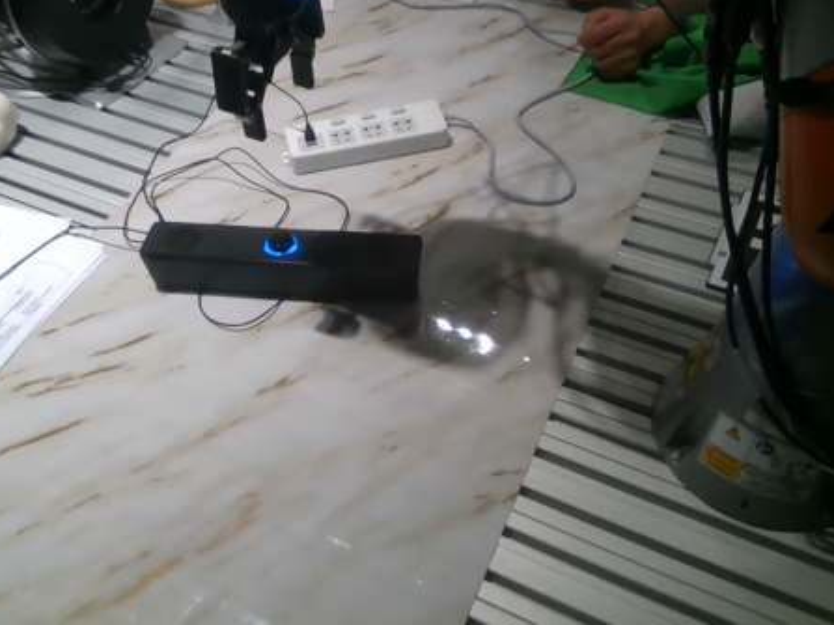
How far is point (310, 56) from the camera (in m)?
0.84
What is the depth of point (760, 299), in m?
0.69
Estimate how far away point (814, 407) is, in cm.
67.6
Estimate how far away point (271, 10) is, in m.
0.72
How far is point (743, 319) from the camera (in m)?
0.69
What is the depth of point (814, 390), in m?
0.67
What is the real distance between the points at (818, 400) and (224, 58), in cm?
55.7
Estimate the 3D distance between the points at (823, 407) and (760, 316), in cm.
8.5
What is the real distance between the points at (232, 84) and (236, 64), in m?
0.02
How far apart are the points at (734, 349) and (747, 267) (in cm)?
6.8
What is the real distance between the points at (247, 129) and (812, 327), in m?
0.51
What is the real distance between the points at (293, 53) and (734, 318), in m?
0.48
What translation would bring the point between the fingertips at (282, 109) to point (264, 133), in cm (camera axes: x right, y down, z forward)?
-1.2, 3.1, -3.8
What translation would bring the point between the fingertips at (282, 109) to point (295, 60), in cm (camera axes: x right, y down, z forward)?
1.2, -4.9, 0.7
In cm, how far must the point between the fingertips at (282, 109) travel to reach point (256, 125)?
5.5
